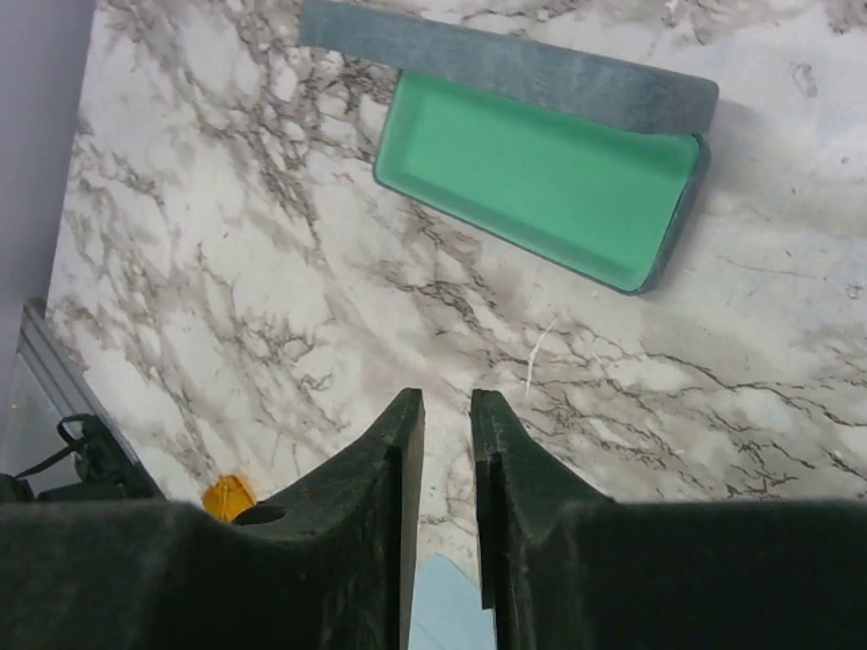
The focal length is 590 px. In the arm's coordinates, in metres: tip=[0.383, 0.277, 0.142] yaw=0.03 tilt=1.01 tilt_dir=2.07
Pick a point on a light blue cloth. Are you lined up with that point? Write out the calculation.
Light blue cloth: at (449, 616)
Spot straight below the gripper: (631, 365)
Error right in the image ≈ -0.105 m
Error up in the image ≈ -0.143 m
Image right, in the arm's axes = (cos(yaw), sin(yaw)) = (cos(0.03), sin(0.03)) = (1.000, 0.030)
Image up, in the arm's axes = (-sin(yaw), cos(yaw)) = (-0.030, 1.000)
Move = error right × image right + error up × image up = -0.105 × (1.000, 0.030) + (-0.143) × (-0.030, 1.000) = (-0.101, -0.146) m
New position = tip + move = (0.383, 0.277) + (-0.101, -0.146) = (0.282, 0.131) m
Length of the move = √((-0.101)² + (-0.146)²) = 0.178 m
Lined up (within 0.02 m)? 0.178 ≥ 0.02, so no
